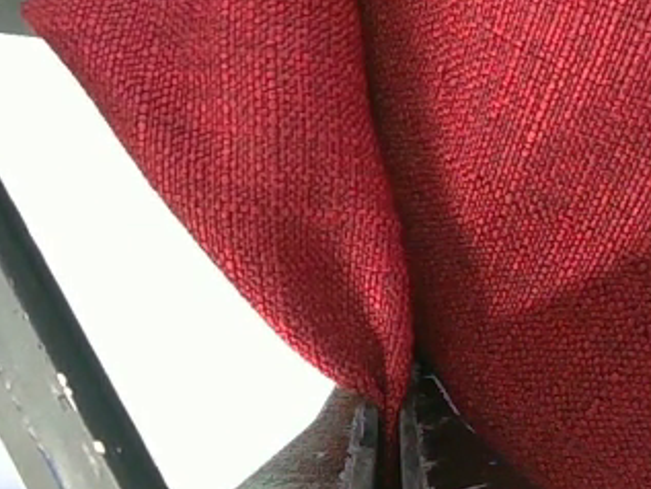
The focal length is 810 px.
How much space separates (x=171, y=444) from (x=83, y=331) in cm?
5.4

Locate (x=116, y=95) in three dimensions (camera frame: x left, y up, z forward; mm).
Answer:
(31, 22, 124)

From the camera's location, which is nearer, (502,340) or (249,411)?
(502,340)

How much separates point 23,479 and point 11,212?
0.512 ft

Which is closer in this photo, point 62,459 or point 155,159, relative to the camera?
point 155,159

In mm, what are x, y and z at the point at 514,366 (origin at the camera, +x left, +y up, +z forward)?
(-30, -19, 124)

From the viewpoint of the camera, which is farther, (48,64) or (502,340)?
(48,64)

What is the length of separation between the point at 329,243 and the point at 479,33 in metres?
0.038

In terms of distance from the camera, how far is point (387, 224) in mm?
127

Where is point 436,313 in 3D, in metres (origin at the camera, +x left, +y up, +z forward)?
(-0.019, -0.012, 0.133)

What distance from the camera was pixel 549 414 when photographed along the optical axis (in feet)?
0.397

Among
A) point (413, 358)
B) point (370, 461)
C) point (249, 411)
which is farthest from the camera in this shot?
point (249, 411)

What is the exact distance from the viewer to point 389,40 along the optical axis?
0.126m

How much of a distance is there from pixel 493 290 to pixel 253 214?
3.9 cm

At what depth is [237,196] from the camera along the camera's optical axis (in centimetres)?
12.3

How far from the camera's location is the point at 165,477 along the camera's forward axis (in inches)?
10.76

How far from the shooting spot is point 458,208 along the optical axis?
0.123 m

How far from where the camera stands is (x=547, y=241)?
113mm

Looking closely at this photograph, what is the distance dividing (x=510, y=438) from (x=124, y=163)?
0.131 metres

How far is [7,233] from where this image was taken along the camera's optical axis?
325 mm

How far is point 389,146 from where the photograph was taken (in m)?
0.132

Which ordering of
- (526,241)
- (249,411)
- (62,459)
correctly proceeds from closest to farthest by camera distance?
(526,241) → (249,411) → (62,459)

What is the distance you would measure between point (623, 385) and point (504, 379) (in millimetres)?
22
